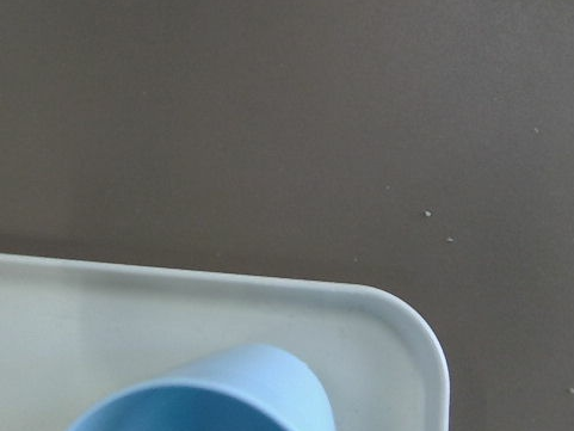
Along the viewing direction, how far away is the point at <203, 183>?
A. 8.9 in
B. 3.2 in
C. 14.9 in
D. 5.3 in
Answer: A
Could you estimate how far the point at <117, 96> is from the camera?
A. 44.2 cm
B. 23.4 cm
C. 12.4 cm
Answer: B
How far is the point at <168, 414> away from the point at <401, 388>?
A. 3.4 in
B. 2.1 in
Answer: A
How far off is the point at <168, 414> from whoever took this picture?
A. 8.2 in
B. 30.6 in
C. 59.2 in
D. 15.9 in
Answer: A
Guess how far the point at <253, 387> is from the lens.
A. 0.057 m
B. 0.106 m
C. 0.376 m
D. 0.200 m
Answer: D
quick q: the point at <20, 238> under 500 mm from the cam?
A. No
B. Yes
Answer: B
